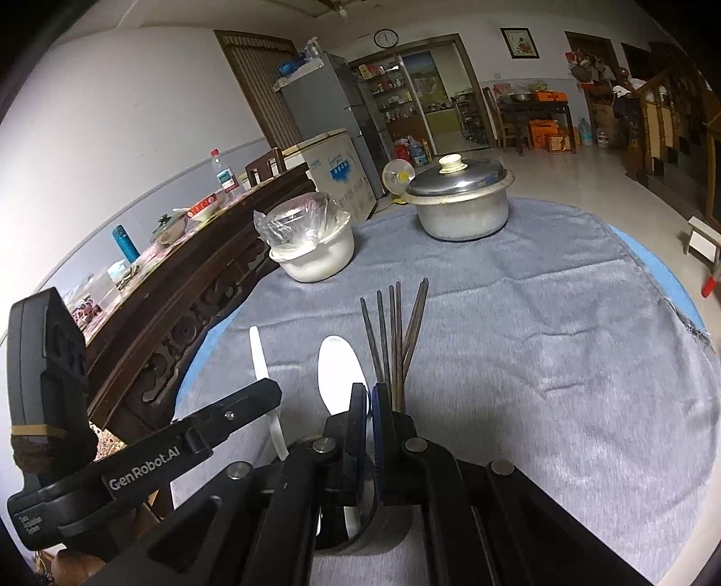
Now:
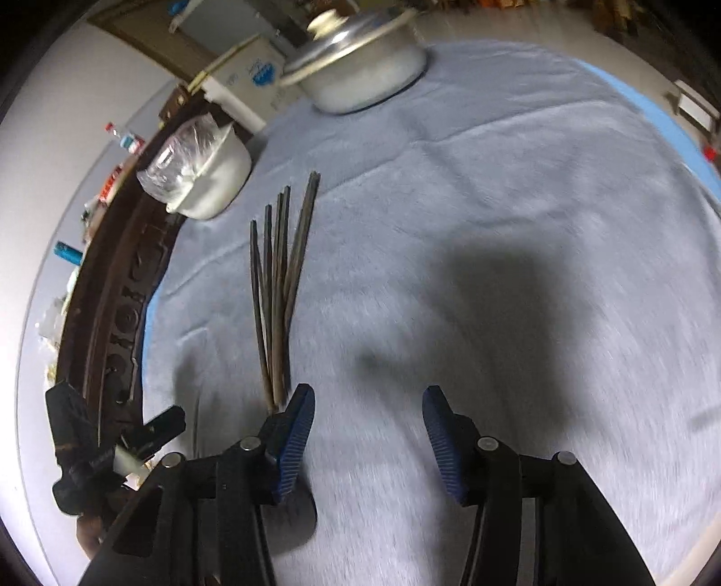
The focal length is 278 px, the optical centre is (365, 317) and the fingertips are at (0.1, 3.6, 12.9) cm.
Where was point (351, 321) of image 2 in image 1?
[460, 381]
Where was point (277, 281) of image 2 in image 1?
[396, 347]
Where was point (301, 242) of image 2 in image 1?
[416, 325]
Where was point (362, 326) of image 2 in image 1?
[469, 385]
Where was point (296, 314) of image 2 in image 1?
[411, 373]
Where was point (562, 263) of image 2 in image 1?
[586, 356]
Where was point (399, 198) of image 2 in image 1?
[492, 312]
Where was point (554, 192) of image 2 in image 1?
[585, 319]
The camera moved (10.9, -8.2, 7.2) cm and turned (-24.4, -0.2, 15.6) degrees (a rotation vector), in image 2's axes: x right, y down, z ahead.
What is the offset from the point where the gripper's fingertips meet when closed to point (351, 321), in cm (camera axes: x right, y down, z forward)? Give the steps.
Match in image 1: (460, 381)
Lens distortion: too large to triangulate
Estimated depth: about 19.9 cm
Right of the camera = (x - centre x) * depth / focal length = (351 - 365) * 19.9 / 278 = -1.0 cm
Down from the camera = (y - centre y) * depth / focal length = (321 - 317) * 19.9 / 278 = 0.3 cm
From the fingertips = (right, down, depth) - fingertips = (-1.0, 0.3, 19.9) - (0.1, 3.6, 12.9) = (-1.1, -3.3, 7.0) cm
Between the fingers? no
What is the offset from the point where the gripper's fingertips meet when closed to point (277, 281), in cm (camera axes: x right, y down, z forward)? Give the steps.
Match in image 1: (396, 347)
Lens distortion: small
With the camera's turn undone = (396, 347) rotated by (24.4, 0.2, -15.6) degrees = (389, 216)
Shift in x = 389 - 277 = 112 px
Pixels from centre = 389 - 365 = 24 px
Depth = (focal length * move right - pixels from centre * move ahead) / shift = (278 * 10.9 - 24 * 7.2) / 112 = (3030.2 - 172.8) / 112 = 2857.4 / 112 = 25.5 cm
Right of the camera: about -8.4 cm
Down from the camera: about -3.4 cm
From the fingertips = (right, down, depth) - fingertips = (-8.4, -3.4, 25.5) - (0.1, 3.6, 12.9) = (-8.5, -7.0, 12.6) cm
Between the fingers? no
